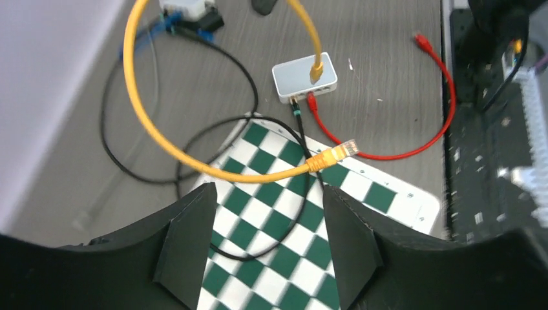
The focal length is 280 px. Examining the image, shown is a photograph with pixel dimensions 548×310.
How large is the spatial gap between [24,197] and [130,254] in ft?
2.038

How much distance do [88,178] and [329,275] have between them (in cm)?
44.6

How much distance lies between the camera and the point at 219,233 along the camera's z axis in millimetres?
424

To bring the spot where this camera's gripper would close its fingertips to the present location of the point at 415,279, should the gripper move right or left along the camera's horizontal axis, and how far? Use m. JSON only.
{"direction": "right", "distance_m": 0.031}

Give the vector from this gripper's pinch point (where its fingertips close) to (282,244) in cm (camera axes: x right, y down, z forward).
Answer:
(1.6, 11.0, 25.4)

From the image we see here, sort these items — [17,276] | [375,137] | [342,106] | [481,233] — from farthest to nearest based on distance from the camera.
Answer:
[342,106] → [375,137] → [481,233] → [17,276]

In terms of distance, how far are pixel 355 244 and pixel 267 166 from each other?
0.363 metres

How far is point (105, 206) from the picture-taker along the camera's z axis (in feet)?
1.555

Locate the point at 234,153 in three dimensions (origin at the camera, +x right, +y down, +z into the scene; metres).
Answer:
(-0.067, -0.004, 0.473)

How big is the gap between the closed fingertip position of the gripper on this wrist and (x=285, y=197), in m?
0.284

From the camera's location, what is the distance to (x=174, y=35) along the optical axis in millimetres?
609

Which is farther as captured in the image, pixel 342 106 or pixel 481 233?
pixel 342 106

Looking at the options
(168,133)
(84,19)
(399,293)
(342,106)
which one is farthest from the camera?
(84,19)

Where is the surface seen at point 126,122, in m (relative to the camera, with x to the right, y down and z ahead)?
(-0.286, -0.064, 0.537)

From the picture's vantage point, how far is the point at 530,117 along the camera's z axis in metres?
0.415

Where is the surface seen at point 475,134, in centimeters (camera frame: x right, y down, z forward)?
(30.6, -3.2, 41.9)

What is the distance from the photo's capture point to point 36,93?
533mm

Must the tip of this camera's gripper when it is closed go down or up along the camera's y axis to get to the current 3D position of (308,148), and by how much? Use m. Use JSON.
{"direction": "up", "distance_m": 0.030}

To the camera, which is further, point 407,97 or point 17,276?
point 407,97

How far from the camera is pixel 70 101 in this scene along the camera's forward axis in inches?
23.06

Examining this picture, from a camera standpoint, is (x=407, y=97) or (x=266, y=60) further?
(x=266, y=60)

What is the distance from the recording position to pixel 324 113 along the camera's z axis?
18.75 inches

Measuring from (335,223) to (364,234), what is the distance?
3.8 cm

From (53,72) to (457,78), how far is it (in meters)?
0.758

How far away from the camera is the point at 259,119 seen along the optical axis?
0.463 m

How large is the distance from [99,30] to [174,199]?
0.485m

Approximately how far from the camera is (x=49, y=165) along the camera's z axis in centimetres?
52.9
